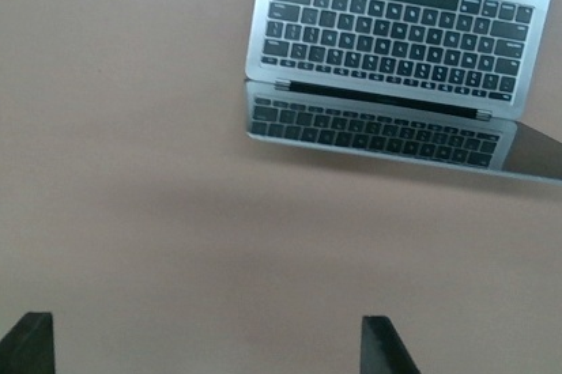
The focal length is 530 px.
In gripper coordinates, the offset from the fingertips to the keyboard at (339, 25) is 109 millimetres right, 133 millimetres up and 389 millimetres forward.
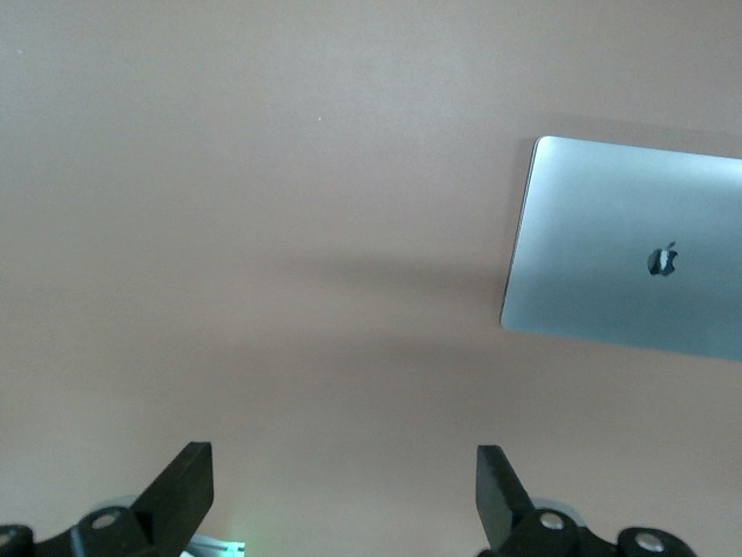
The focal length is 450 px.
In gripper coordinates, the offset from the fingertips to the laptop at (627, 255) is 279 millimetres right, 64 millimetres up and 318 millimetres forward.
